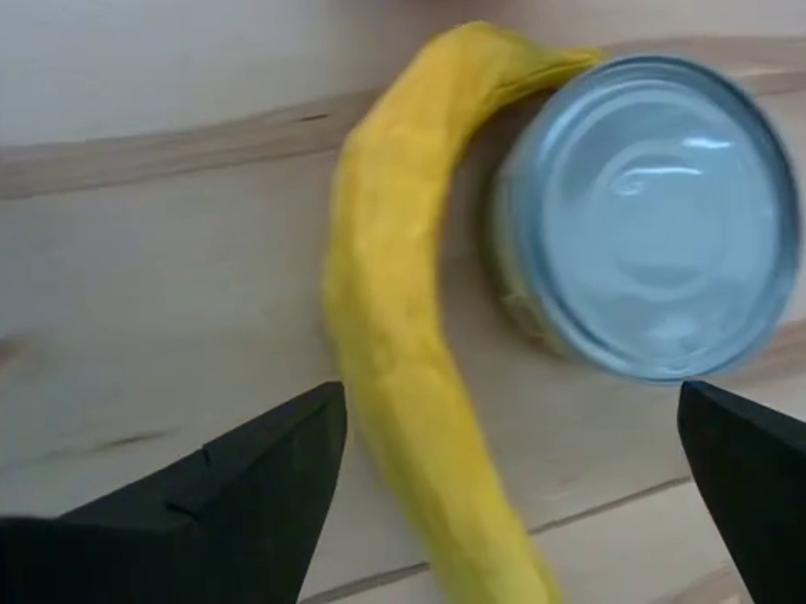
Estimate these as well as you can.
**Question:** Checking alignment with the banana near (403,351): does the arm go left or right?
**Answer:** Left.

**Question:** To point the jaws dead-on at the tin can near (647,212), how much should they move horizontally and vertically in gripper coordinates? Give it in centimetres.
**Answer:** Right: 3.7 cm / up: 3.0 cm.

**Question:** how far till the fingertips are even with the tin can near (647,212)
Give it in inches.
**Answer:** Around 1.8 in.

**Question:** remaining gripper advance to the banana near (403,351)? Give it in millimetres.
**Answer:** Around 13 mm.

